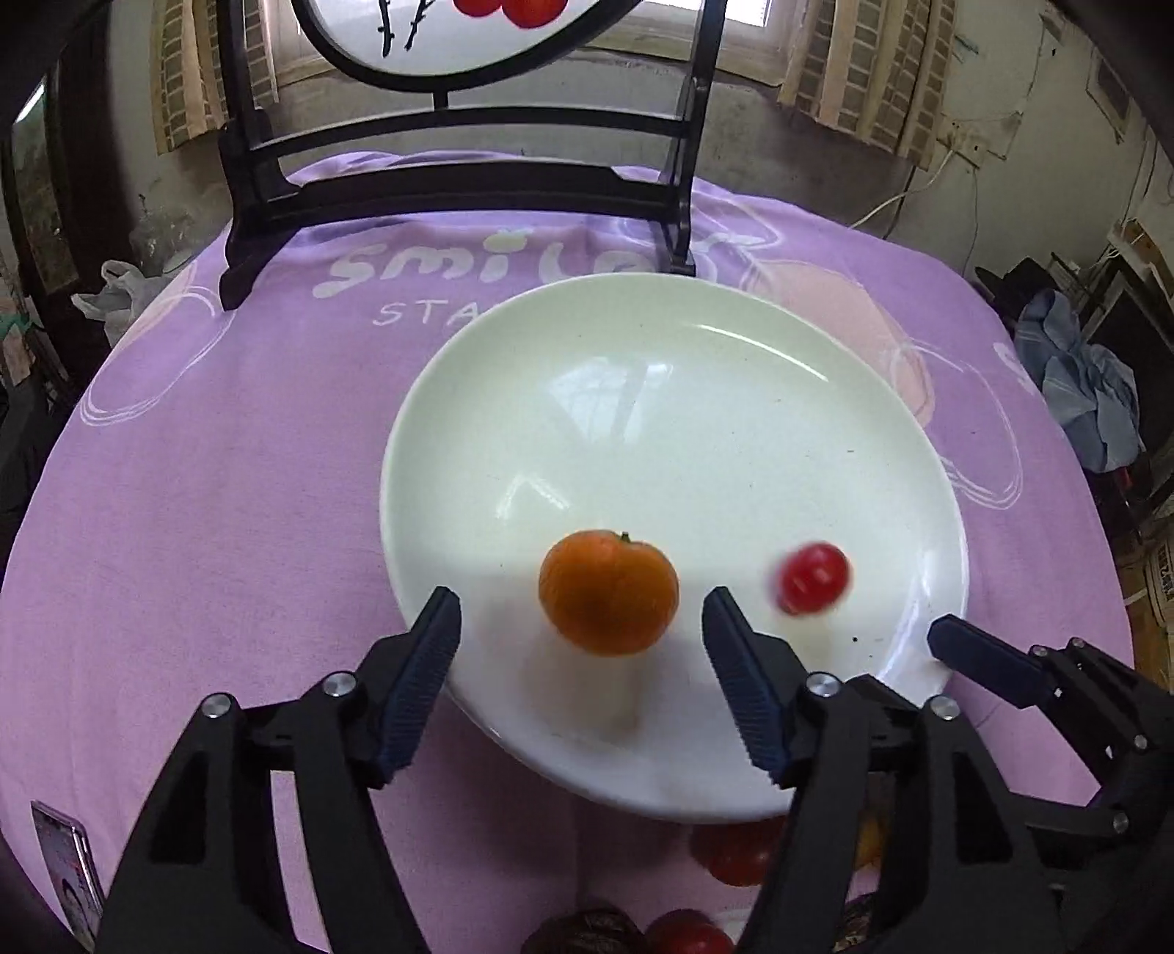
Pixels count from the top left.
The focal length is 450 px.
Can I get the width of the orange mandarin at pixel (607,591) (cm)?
Close to 4.4 cm.
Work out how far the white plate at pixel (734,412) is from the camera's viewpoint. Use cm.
The white plate at pixel (734,412) sits about 21.8 cm away.
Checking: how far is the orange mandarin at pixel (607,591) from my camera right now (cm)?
12.8 cm, roughly.
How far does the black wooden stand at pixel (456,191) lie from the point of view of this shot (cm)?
Maybe 27.4 cm.
